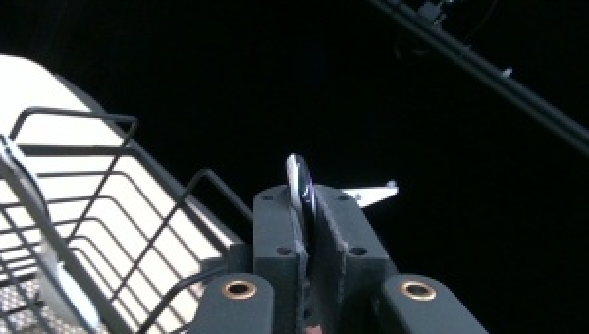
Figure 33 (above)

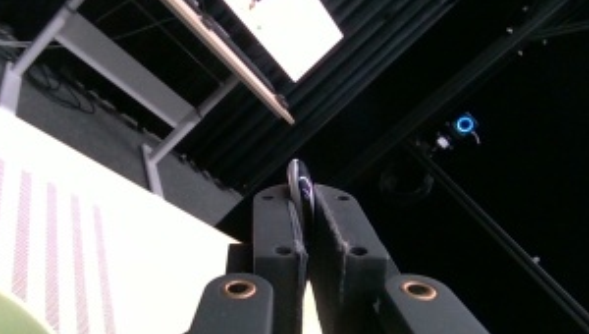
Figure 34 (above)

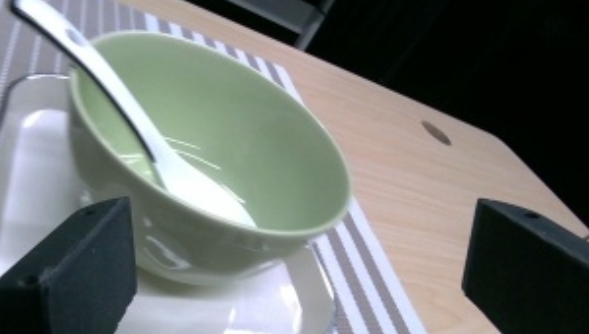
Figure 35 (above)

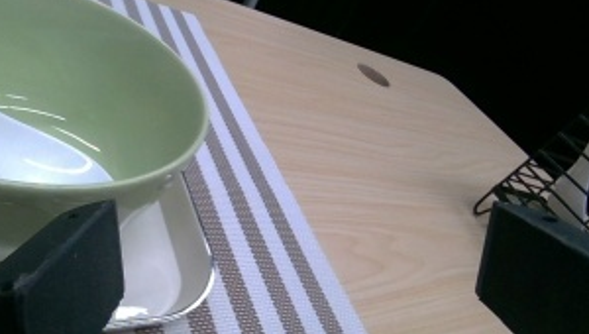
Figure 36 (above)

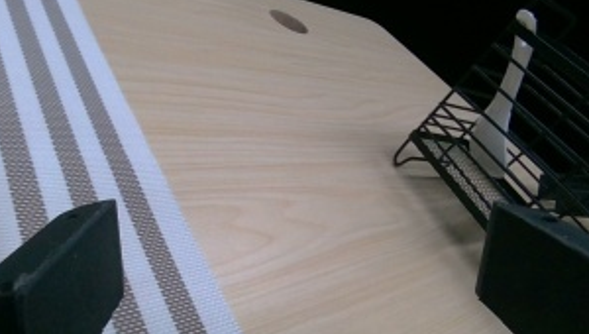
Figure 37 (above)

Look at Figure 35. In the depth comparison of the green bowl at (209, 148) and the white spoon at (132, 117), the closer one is the white spoon.
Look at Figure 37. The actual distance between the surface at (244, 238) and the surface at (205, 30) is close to 23.0 cm.
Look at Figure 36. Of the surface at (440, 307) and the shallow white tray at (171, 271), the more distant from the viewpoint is the surface at (440, 307).
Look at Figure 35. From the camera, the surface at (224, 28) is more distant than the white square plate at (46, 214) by 28.3 cm.
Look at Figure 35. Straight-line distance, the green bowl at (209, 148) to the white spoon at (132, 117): 7.5 cm.
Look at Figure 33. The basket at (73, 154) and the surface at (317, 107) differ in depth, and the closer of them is the basket at (73, 154).
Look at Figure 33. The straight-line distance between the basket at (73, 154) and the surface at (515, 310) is 119.3 cm.
